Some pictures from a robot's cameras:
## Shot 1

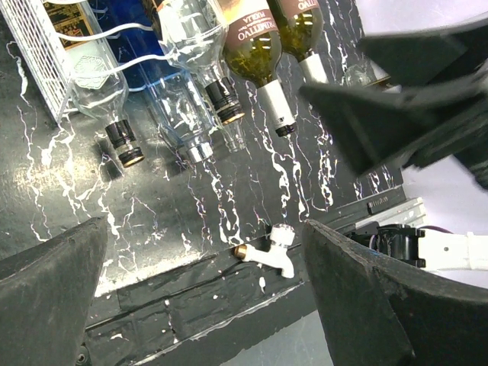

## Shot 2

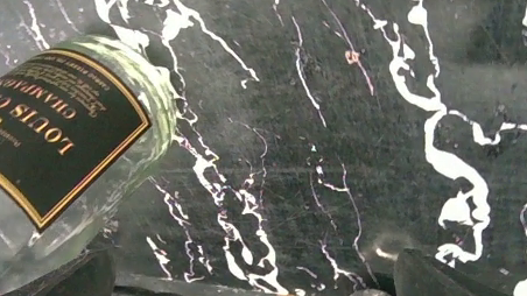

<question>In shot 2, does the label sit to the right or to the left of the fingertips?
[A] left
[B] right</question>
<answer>A</answer>
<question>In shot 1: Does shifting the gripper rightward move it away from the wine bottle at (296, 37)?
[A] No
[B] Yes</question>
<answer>A</answer>
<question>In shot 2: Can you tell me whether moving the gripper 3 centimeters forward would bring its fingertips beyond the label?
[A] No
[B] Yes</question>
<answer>A</answer>
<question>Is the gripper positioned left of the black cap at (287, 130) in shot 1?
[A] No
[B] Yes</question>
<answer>B</answer>
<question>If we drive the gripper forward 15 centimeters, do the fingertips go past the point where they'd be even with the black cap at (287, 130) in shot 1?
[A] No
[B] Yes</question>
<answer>A</answer>
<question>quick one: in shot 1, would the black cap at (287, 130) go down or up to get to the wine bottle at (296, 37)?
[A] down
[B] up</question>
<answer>B</answer>
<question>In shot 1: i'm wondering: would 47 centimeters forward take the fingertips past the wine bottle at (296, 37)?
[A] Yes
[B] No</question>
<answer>A</answer>
